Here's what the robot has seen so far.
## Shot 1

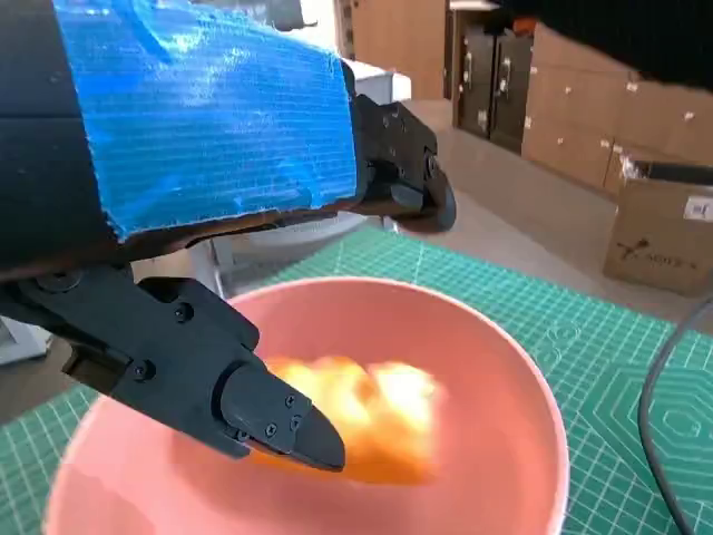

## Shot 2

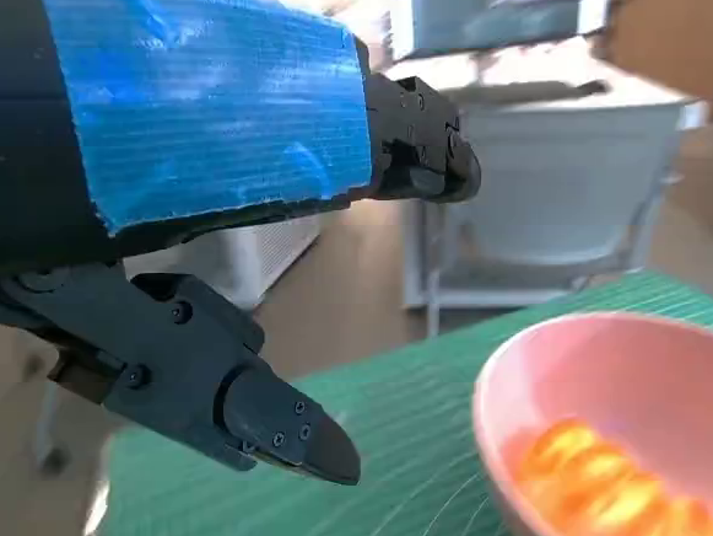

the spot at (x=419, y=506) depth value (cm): 30
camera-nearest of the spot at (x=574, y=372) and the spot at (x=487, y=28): spot at (x=574, y=372)
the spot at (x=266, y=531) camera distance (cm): 30
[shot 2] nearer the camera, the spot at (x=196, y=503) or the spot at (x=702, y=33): spot at (x=196, y=503)
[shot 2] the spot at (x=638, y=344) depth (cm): 31
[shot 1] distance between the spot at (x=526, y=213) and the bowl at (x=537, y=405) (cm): 199
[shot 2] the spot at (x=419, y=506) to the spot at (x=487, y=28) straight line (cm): 111
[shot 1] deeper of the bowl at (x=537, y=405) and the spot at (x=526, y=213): spot at (x=526, y=213)
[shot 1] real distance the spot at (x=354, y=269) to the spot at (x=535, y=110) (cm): 230
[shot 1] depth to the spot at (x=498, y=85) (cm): 269
